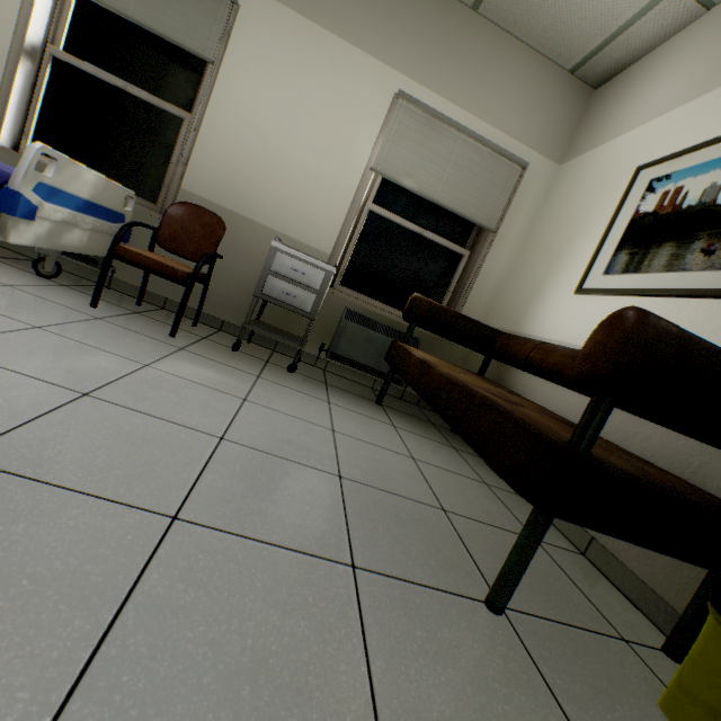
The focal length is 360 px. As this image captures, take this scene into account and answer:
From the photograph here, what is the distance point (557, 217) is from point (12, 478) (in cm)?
366

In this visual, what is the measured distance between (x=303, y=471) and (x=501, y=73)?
370 centimetres

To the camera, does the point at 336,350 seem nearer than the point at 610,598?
No

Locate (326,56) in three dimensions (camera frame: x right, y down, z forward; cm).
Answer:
(-28, -248, 294)

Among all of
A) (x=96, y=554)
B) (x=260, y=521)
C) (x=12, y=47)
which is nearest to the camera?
(x=96, y=554)

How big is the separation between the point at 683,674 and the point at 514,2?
4051 millimetres

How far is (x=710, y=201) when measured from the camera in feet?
6.00

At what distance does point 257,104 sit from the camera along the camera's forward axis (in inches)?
116

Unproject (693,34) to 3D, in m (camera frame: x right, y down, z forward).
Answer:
(2.20, -2.15, 2.38)

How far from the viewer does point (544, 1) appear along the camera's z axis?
2686 millimetres

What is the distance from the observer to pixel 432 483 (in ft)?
6.04

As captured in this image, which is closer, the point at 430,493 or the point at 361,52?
the point at 430,493

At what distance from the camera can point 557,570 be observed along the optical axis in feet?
4.91

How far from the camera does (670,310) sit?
5.97 ft

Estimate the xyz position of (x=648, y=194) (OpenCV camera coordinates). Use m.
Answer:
(1.77, -1.02, 2.22)

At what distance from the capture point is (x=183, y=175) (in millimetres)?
2953

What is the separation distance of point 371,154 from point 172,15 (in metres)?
1.76

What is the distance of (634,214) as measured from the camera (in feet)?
7.43

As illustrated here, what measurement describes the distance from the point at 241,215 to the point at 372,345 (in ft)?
5.23

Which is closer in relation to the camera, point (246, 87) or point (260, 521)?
point (260, 521)

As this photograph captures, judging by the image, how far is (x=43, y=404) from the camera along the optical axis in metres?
1.15

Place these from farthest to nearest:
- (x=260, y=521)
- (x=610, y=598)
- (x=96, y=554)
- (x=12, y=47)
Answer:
(x=12, y=47)
(x=610, y=598)
(x=260, y=521)
(x=96, y=554)

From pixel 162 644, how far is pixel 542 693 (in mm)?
875
